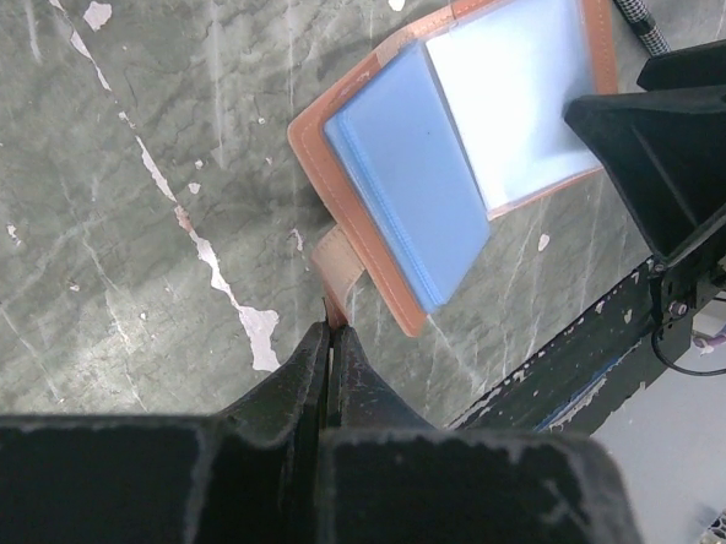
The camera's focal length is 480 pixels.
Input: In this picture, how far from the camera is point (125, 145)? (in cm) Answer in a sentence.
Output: The depth is 16.0 cm.
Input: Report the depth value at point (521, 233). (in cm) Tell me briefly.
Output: Somewhere near 27.4 cm.
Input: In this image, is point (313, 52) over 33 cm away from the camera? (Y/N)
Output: N.
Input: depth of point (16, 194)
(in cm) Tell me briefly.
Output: 14.8 cm, roughly.
